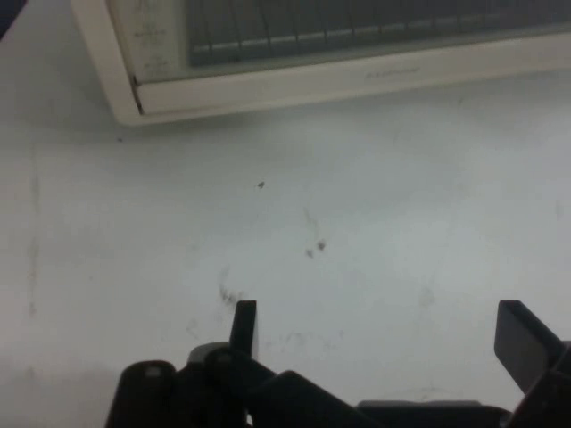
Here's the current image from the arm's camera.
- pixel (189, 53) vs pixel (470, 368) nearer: Pixel (189, 53)
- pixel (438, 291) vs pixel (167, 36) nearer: Pixel (167, 36)
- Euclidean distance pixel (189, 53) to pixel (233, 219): 14.1 cm
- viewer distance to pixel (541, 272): 46.1 cm
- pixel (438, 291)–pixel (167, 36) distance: 28.7 cm
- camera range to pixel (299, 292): 43.2 cm
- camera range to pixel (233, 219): 44.0 cm
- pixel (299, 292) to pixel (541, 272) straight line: 20.8 cm
